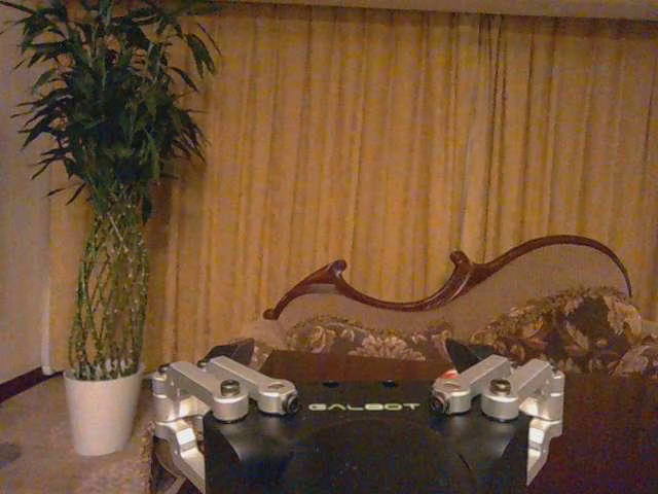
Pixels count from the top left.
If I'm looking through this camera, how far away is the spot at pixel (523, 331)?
1.63 m
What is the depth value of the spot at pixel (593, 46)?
2.36 m
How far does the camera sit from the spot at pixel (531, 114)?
2.38 m
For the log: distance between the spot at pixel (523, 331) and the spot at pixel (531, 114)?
1.42 m
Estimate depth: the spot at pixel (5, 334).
2.21 m
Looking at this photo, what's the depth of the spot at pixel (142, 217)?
2.02 m
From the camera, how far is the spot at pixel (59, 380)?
2.47 m
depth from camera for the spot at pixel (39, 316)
2.44 m
